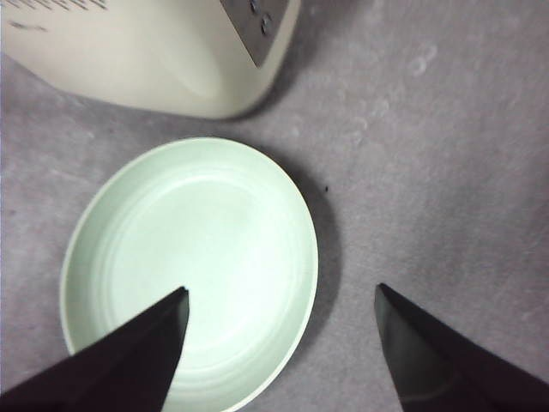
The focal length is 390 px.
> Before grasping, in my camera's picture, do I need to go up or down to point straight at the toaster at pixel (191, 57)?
Needs to go up.
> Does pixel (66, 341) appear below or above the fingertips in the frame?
Pixel (66, 341) appears below the fingertips in the frame.
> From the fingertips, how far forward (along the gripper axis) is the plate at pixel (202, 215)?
18.0 centimeters along the approach axis.
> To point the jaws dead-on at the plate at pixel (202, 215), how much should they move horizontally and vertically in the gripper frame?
You'd move 6.3 centimeters to the left and 4.7 centimeters down.
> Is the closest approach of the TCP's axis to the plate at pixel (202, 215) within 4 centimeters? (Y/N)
N
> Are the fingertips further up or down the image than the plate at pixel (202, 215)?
In the image, the fingertips appear further down.
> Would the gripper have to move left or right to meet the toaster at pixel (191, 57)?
For the toaster at pixel (191, 57), it's left.
